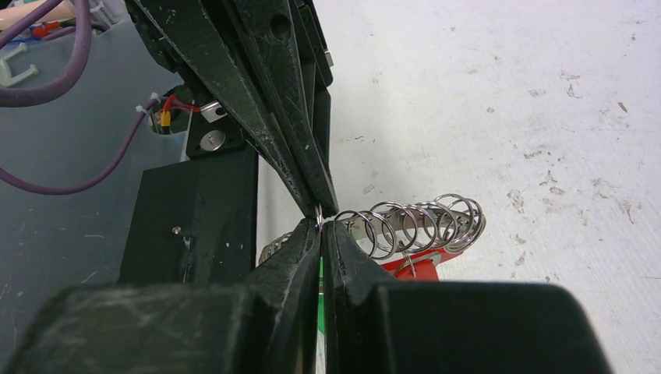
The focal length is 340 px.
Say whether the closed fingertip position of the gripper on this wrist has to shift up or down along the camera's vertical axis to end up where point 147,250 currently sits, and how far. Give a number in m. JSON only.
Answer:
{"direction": "down", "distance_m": 0.044}

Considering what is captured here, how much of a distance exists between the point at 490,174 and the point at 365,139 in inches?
4.75

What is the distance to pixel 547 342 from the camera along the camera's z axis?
0.101 ft

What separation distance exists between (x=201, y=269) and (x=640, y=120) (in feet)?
1.335

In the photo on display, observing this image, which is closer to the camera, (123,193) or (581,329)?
(581,329)

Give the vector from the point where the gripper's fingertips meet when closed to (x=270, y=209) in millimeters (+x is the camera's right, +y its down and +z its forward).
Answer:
(-52, 3, 174)

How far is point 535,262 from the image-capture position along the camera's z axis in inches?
9.77

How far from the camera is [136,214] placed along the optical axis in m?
0.353

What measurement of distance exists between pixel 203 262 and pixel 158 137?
19.2cm

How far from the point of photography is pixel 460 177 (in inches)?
11.74

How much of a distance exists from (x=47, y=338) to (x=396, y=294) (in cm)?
3.3

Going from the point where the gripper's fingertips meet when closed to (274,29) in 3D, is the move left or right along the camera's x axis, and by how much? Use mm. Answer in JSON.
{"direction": "left", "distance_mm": 18}

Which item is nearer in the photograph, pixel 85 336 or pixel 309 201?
pixel 85 336

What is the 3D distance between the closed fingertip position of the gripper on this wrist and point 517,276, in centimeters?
17.8

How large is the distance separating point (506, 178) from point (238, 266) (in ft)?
0.804

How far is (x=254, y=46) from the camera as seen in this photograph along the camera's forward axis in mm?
130

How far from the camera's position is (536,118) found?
31.3cm

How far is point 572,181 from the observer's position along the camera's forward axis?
0.275m

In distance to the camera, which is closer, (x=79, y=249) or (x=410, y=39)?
(x=79, y=249)

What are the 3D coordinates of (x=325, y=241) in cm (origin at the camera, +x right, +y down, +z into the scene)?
(-0.1, 2.0, 12.4)

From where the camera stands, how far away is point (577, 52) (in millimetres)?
344

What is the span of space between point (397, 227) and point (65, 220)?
396 millimetres

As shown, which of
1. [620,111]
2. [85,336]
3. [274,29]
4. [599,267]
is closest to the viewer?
[85,336]

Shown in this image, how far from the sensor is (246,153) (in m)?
0.366

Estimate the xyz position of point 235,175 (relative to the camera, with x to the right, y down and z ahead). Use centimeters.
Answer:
(-9.7, -1.1, 35.2)

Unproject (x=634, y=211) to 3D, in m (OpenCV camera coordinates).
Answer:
(0.231, 0.019, 0.252)

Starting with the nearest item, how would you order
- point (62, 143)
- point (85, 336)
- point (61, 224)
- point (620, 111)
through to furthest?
1. point (85, 336)
2. point (620, 111)
3. point (61, 224)
4. point (62, 143)
